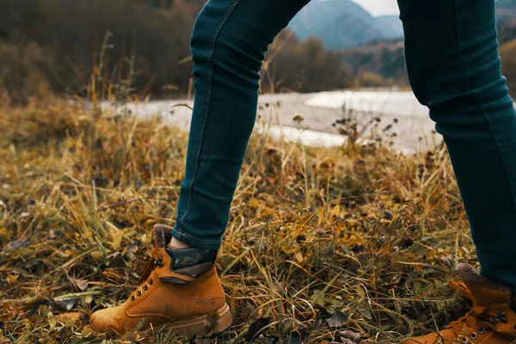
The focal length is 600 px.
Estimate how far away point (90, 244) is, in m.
1.522
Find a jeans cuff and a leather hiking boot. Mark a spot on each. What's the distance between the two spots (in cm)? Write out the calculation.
Jeans cuff: pixel (194, 241), depth: about 111.6 cm
Leather hiking boot: pixel (172, 295), depth: about 116.0 cm
Gap across the image: about 11.9 cm
Depth gap = 116.0 - 111.6 = 4.4 cm
Straight-line distance = sqrt(gap across the image^2 + depth gap^2) = sqrt(11.9^2 + 4.4^2) = 12.7 cm
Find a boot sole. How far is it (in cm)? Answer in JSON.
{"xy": [203, 324], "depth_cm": 118.5}
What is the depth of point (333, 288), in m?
1.298
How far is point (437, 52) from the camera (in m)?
0.962
